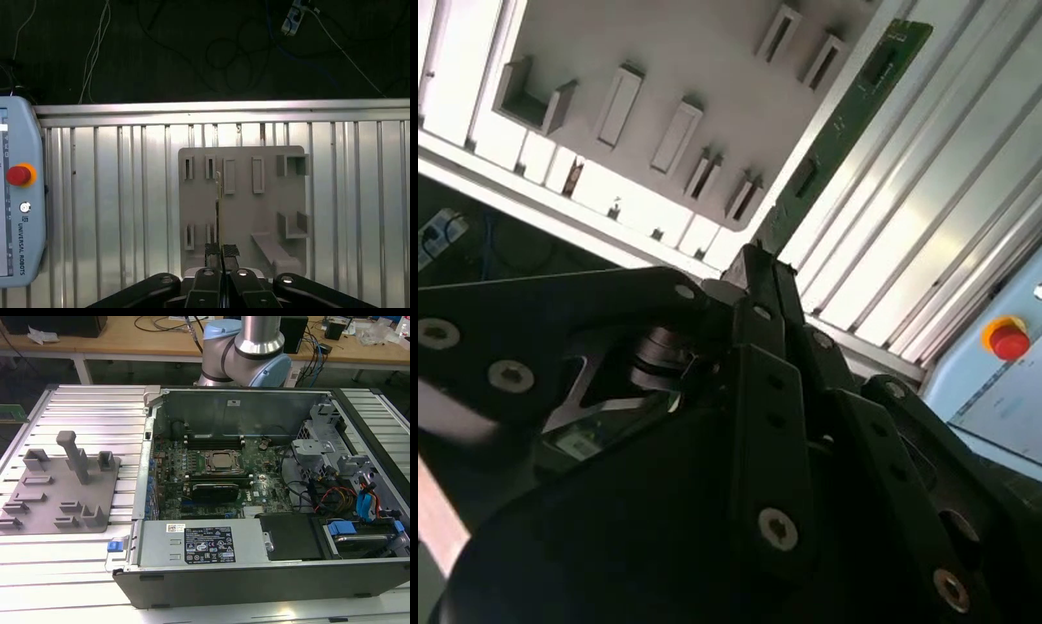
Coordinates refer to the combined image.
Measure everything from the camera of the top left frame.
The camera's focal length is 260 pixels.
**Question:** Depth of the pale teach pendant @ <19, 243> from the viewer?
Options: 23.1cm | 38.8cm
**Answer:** 38.8cm

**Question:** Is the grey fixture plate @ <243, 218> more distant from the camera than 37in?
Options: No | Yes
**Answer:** No

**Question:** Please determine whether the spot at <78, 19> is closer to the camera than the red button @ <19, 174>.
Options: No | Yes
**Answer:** No

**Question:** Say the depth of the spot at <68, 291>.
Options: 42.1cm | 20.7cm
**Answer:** 42.1cm

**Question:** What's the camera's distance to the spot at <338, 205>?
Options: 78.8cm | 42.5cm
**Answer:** 42.5cm

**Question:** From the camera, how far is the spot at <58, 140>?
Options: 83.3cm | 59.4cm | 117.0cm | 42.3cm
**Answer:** 42.3cm

